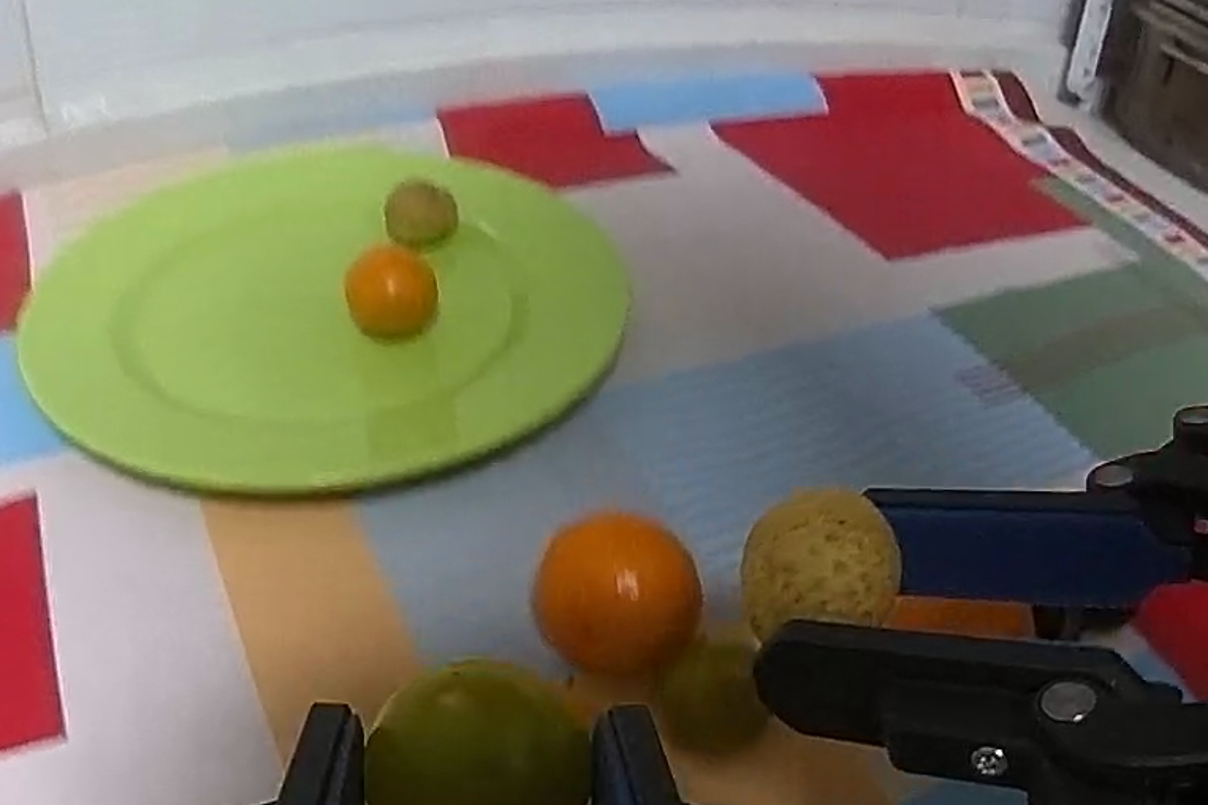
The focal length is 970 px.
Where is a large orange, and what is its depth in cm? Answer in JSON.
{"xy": [615, 593], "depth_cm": 21.4}
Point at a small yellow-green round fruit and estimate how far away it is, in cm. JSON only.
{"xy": [817, 557], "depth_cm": 13.8}
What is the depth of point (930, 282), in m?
0.39
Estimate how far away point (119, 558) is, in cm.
26.2
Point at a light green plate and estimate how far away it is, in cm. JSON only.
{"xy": [192, 343], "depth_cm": 33.0}
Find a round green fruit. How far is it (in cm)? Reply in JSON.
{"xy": [474, 764], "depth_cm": 11.4}
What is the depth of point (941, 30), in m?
0.55
